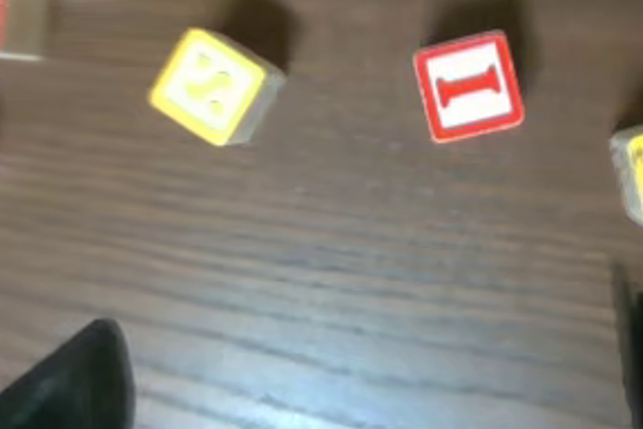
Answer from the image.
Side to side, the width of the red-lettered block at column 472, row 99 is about 30 millimetres.
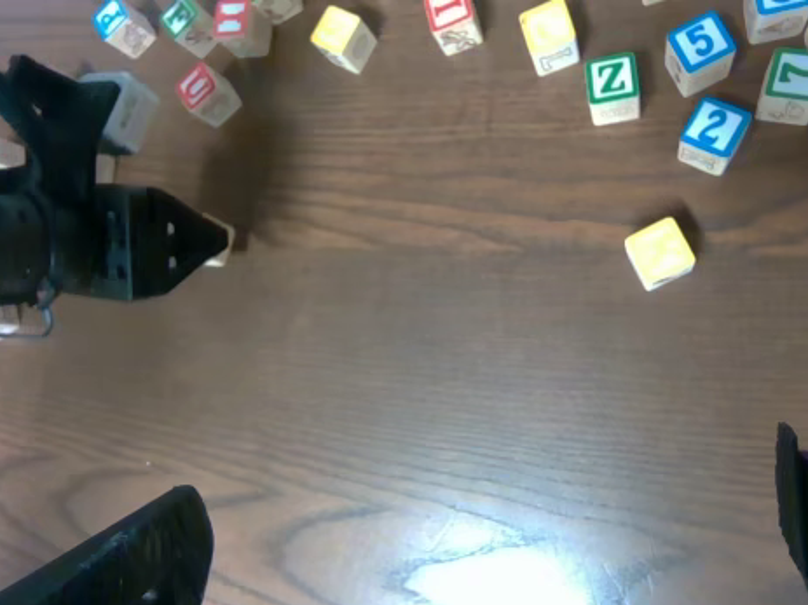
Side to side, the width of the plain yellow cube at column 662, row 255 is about 33 millimetres.
